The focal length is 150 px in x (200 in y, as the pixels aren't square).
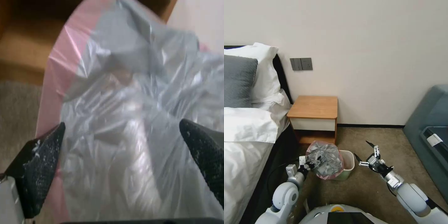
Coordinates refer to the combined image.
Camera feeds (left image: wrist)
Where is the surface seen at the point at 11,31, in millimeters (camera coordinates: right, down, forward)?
(-286, -171, 427)

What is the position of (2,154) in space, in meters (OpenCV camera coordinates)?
(-0.262, 0.076, 0.359)

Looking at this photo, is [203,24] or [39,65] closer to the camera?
[39,65]

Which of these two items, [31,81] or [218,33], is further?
[218,33]

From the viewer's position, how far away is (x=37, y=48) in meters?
0.431

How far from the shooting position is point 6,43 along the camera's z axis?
40.3cm

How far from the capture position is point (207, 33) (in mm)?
585

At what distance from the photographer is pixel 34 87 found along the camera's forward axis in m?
0.450

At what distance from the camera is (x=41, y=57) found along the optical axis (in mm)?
423

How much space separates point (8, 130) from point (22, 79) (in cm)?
11.5

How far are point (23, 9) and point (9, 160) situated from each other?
14.09 inches

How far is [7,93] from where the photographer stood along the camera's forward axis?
0.417 m

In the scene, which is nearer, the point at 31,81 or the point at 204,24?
the point at 31,81

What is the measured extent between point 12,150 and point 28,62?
17.4cm

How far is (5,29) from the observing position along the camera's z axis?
419mm

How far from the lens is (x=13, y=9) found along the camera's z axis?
450 millimetres

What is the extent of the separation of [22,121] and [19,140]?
42 mm
